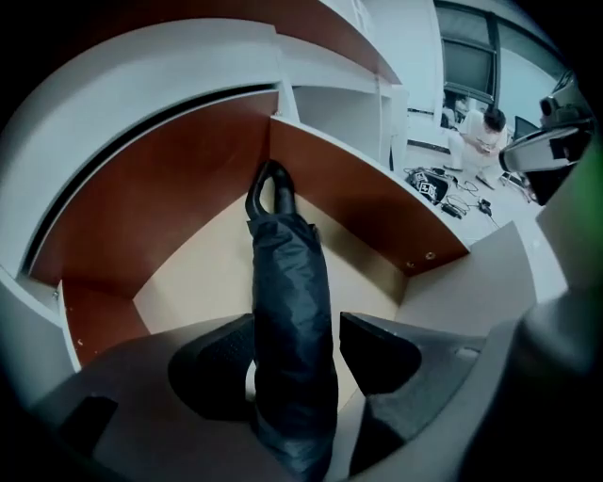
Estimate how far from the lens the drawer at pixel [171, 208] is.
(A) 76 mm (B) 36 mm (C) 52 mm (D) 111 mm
(D) 111 mm
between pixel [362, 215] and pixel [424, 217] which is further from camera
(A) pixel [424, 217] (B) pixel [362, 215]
(B) pixel [362, 215]
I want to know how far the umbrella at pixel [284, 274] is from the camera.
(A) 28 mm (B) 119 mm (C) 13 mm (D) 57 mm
(B) 119 mm
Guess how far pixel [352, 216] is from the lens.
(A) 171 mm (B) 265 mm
(A) 171 mm
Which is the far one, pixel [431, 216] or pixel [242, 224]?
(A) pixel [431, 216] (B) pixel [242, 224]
(B) pixel [242, 224]
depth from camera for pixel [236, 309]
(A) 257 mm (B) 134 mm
(B) 134 mm
